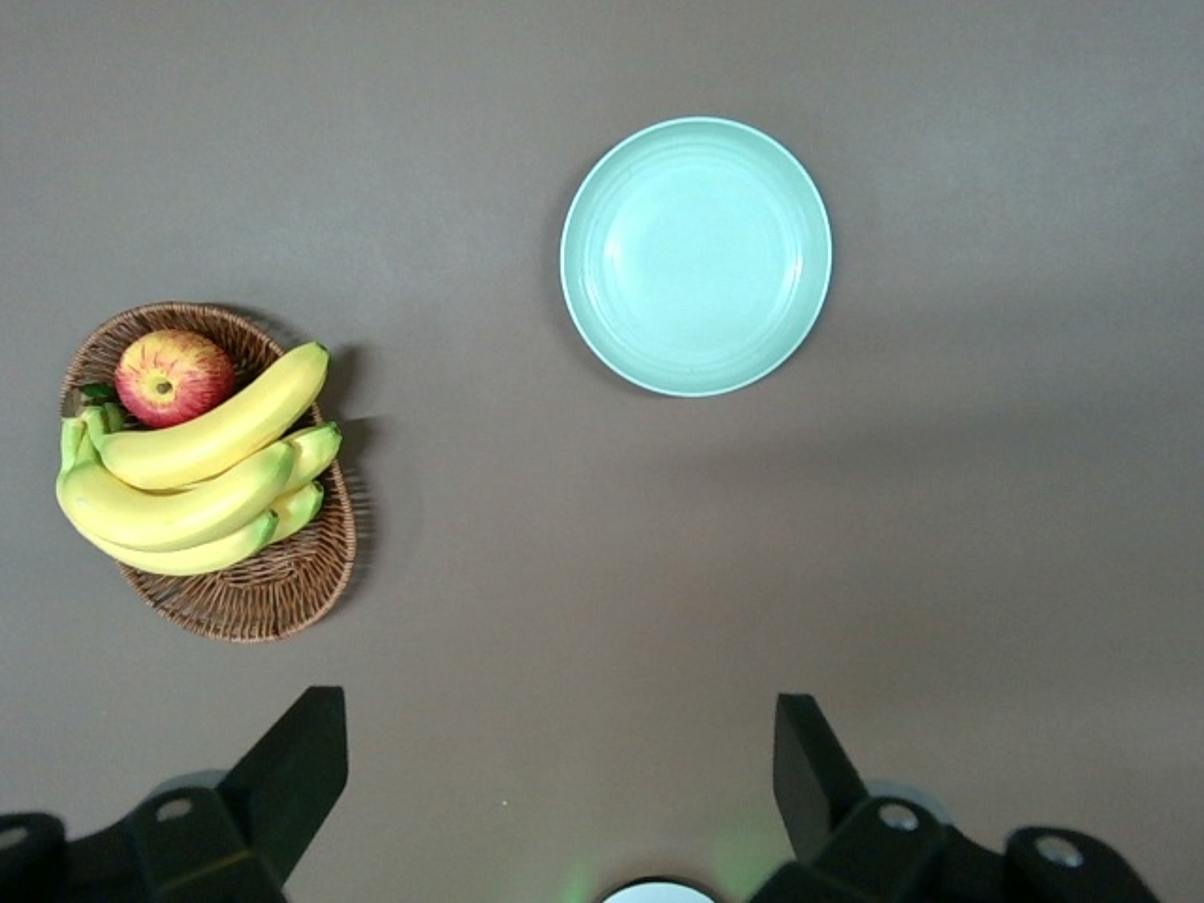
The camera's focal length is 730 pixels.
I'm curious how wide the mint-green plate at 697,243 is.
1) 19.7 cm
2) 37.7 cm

1)

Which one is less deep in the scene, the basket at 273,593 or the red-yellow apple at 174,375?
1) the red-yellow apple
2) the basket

1)

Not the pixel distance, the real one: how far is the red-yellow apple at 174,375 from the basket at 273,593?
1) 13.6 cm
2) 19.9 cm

2)

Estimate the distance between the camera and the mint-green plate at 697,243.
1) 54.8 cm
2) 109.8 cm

1)

